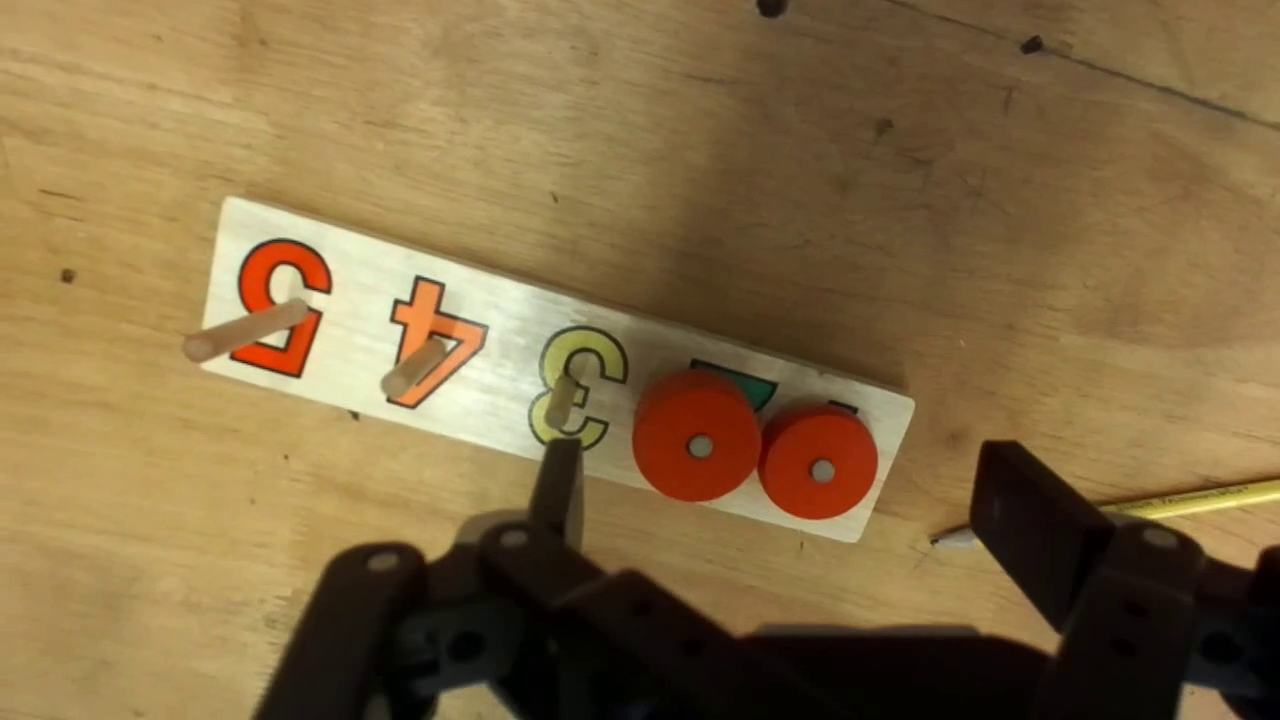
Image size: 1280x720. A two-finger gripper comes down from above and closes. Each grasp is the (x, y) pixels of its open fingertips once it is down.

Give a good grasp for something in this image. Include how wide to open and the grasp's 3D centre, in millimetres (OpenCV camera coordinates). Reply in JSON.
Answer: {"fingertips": [[536, 489], [618, 260]], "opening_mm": 78, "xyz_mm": [-21, 4, 225]}

